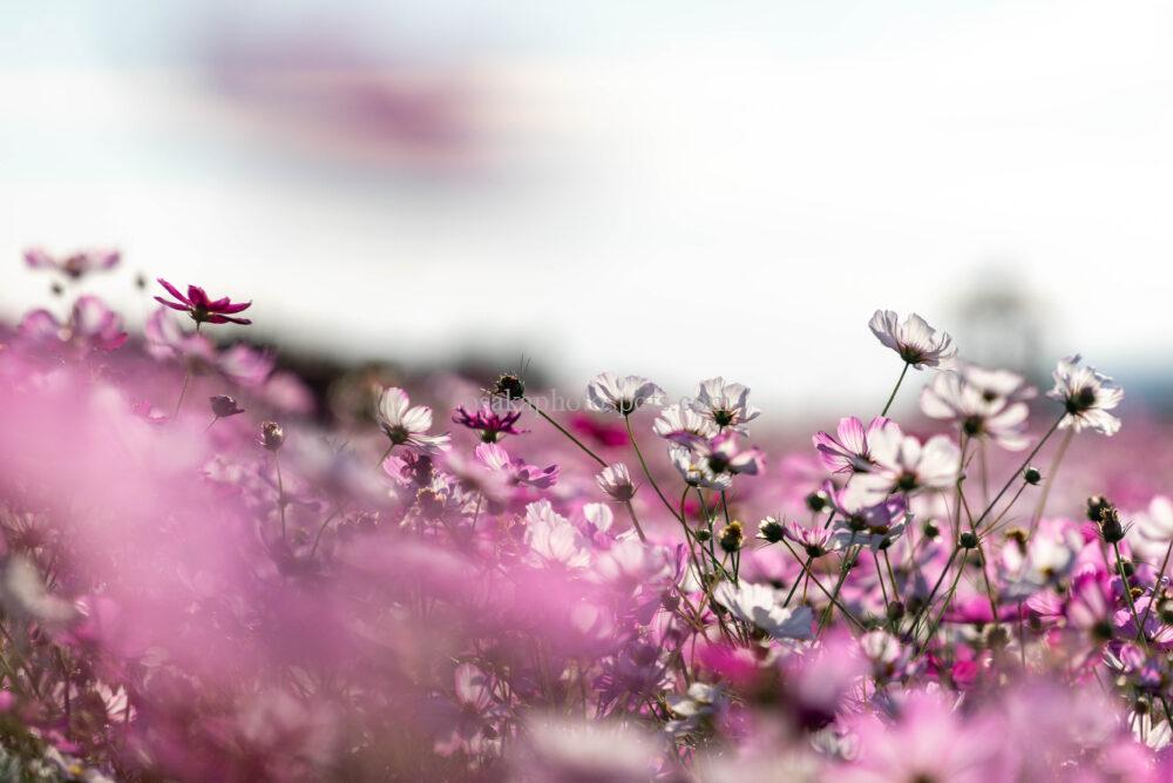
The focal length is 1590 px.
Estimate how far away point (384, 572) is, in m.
0.95
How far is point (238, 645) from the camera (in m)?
0.97
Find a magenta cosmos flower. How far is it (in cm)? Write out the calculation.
Pixel: (204, 305)
Endpoints: (155, 297), (251, 322)
Span in the image = sqrt((251 - 155)**2 + (322 - 297)**2) = 99 px
Real span ~ 7.2 cm
Depth = focal length * real span / span in the image = 1590 * 7.2 / 99 = 115.6 cm
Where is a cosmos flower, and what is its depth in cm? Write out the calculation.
Pixel: (976, 410)
Endpoints: (924, 387), (1025, 433)
Span in the image = sqrt((1025 - 924)**2 + (433 - 387)**2) = 111 px
Real span ~ 7.0 cm
Depth = focal length * real span / span in the image = 1590 * 7.0 / 111 = 100.3 cm
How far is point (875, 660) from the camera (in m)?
0.97
